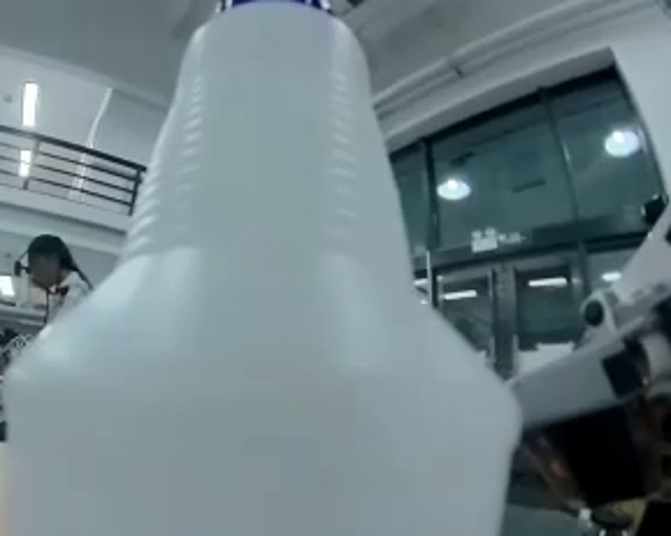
Point (316,379) has a depth from the camera of 4.1 inches.
Between point (467,114) and point (491,407), the object deeper in the scene is point (467,114).
Measured from the camera, the closer of point (507,170) and point (453,384) is point (453,384).
The range from the camera to point (504,212) is 138.0 inches.
Judging by eye, point (268,381) is 3.9 inches from the camera.
